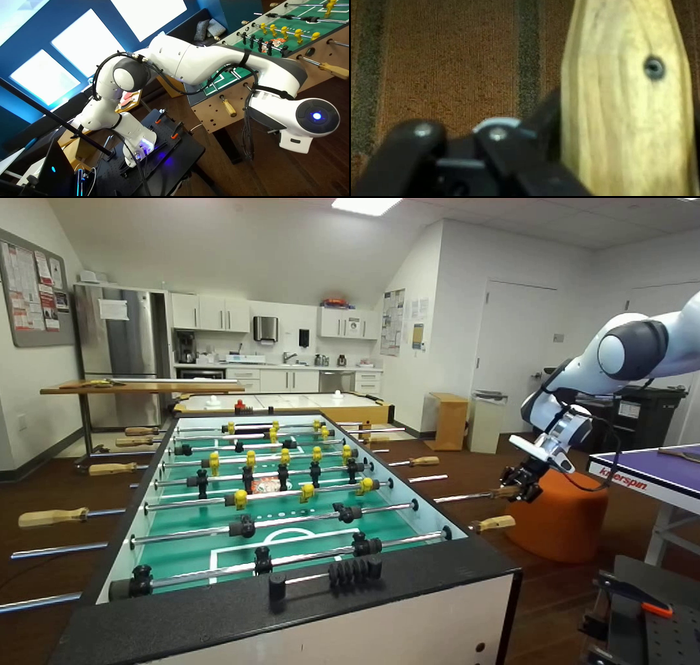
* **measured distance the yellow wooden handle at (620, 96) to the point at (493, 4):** 93.0 cm
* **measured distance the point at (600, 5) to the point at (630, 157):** 4.4 cm
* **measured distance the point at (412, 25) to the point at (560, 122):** 90.3 cm
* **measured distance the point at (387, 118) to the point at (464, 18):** 26.0 cm
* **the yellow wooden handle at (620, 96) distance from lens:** 13.1 cm
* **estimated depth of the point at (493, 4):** 103.4 cm
